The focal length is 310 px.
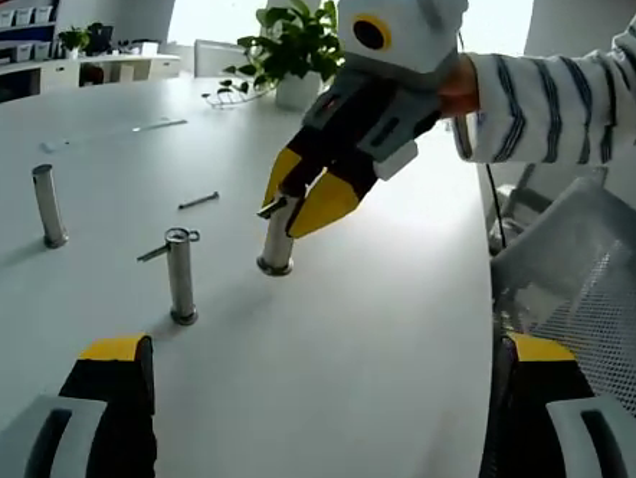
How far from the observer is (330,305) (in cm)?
22.4

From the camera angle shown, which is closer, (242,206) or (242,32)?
(242,206)

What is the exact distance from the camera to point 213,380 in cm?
15.0

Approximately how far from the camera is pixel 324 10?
0.700m

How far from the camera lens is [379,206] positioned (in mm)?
394

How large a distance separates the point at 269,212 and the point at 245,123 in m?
0.492

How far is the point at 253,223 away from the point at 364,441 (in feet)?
0.711

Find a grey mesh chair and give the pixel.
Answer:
[600,287]

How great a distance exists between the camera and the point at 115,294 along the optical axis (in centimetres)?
17.4

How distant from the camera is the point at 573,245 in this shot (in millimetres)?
239

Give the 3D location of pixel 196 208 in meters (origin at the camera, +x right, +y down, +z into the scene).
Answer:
(-0.123, -0.029, 0.290)

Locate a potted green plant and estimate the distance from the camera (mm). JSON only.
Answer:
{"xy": [291, 41], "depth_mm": 720}

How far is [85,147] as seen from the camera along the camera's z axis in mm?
342

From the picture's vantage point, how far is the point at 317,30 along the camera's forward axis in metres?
0.725

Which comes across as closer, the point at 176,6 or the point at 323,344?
the point at 323,344

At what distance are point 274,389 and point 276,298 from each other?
0.074 metres

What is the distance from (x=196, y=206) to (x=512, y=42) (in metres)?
2.562

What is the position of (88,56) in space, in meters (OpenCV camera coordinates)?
(-2.431, -1.810, 2.067)

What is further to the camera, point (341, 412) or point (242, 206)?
point (242, 206)
